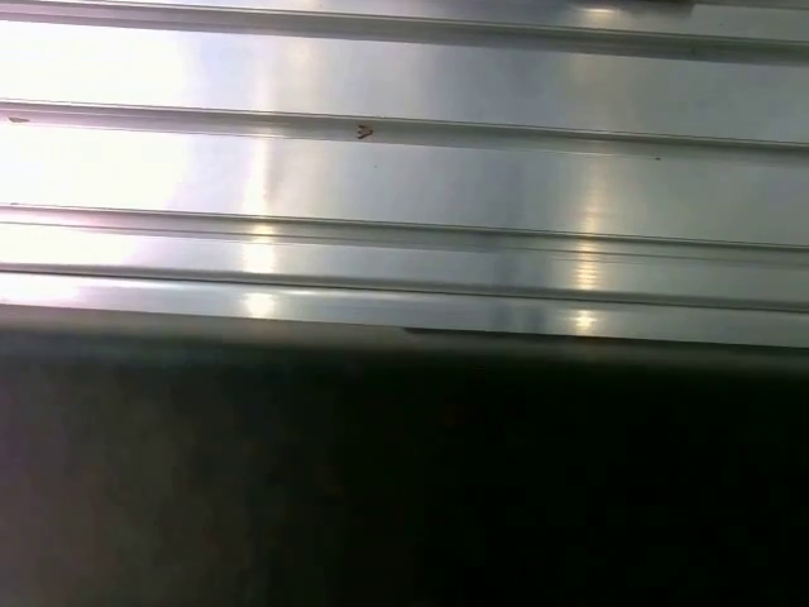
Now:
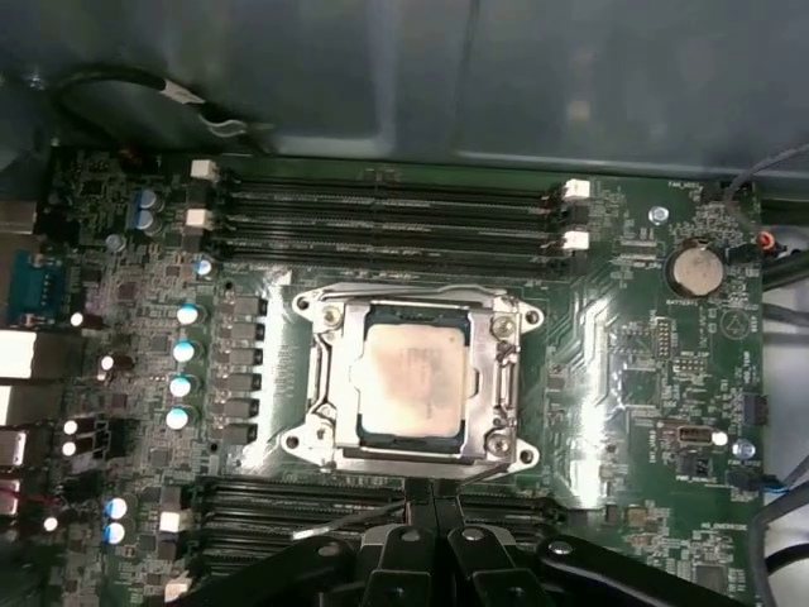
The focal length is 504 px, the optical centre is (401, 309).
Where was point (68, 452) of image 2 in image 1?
out of view
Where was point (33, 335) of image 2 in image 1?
out of view
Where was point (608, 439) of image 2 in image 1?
out of view
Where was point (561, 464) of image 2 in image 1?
out of view
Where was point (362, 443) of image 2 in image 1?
out of view
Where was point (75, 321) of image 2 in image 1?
out of view
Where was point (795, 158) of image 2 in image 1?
out of view
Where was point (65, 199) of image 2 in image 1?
out of view
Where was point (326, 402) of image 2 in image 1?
out of view
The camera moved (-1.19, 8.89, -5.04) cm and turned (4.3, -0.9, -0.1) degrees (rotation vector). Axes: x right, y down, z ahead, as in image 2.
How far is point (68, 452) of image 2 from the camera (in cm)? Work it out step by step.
Match in image 1: out of view, so can't triangulate
Depth ≈ 19.0 cm
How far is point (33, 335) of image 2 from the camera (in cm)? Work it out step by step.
Match in image 1: out of view, so can't triangulate
Depth ≈ 17.7 cm
